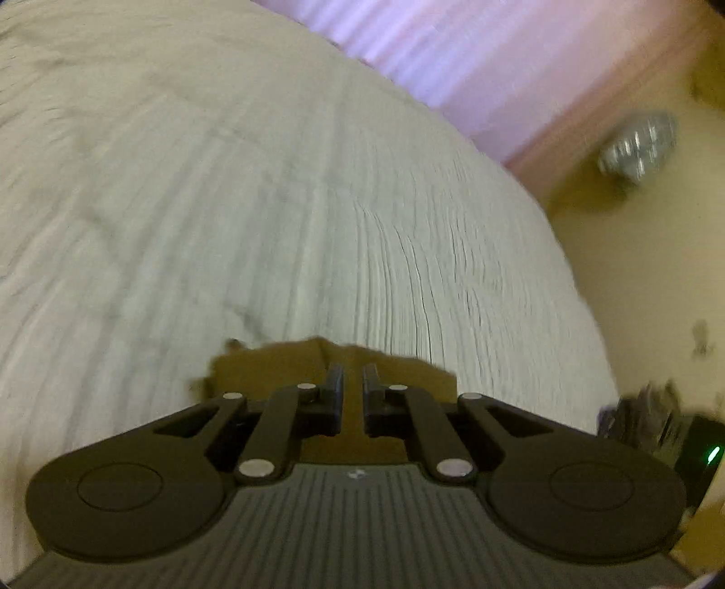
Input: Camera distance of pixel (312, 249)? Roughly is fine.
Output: Pixel (312, 249) is at a depth of 0.32 metres.
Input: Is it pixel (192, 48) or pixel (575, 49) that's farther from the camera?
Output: From the camera's viewpoint, the farther of pixel (192, 48) and pixel (575, 49) is pixel (575, 49).
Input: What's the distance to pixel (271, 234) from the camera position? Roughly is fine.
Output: The estimated depth of pixel (271, 234) from the camera is 0.30 metres.
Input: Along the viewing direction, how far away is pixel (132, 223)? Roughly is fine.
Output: Pixel (132, 223) is at a depth of 0.21 metres.
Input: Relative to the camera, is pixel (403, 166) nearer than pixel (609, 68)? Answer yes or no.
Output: yes
